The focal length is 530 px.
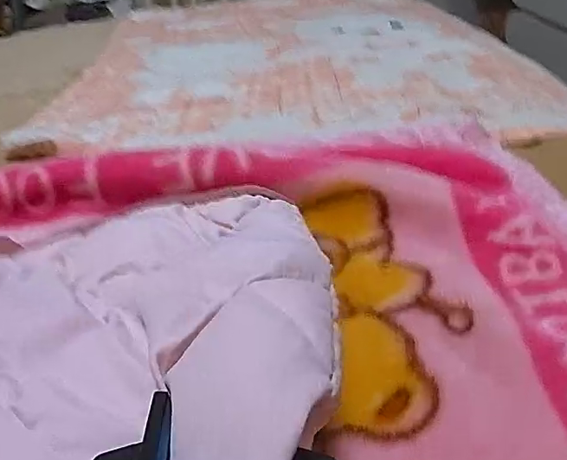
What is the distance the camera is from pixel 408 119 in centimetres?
55.8

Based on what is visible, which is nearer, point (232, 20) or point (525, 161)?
point (525, 161)

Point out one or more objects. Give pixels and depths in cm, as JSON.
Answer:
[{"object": "peach patterned blanket", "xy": [306, 74], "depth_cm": 71.8}]

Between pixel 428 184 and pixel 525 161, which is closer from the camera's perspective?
pixel 428 184

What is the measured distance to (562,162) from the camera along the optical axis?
1.555ft

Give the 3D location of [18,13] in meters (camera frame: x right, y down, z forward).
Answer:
(-1.160, -1.019, 2.054)

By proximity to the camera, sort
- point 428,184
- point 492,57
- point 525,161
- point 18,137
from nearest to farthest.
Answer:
1. point 428,184
2. point 525,161
3. point 18,137
4. point 492,57

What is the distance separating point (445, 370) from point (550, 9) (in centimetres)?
175.9

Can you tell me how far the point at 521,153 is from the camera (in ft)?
1.609

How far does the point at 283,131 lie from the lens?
54.2 cm

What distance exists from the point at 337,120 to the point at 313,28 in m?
0.513

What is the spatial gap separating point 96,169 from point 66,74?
0.554 meters

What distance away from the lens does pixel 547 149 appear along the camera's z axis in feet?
1.644

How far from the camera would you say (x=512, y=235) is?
34.7 cm

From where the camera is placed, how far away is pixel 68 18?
1.971 m

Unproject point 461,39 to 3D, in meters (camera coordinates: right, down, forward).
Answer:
(0.335, -0.354, 0.902)

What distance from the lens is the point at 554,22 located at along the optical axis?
1.554m

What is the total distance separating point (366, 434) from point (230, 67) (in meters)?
0.648
